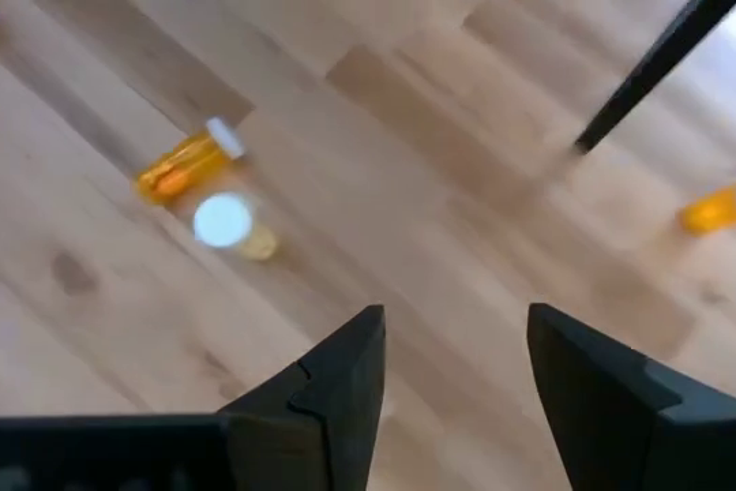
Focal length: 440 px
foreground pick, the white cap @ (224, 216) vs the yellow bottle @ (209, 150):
the white cap
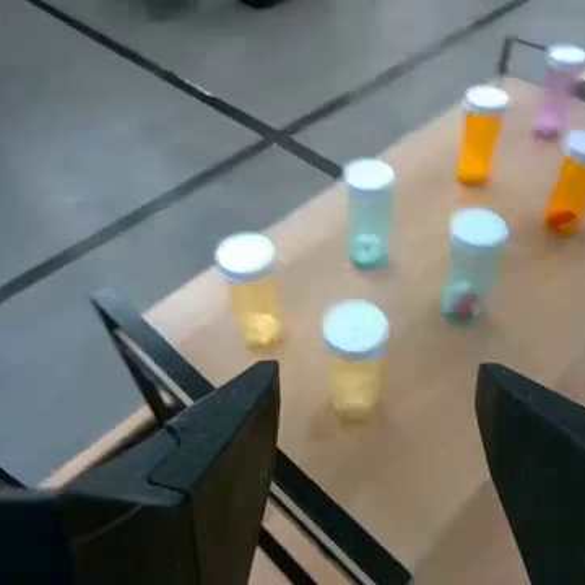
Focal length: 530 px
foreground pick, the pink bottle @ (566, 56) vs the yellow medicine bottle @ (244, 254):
the yellow medicine bottle
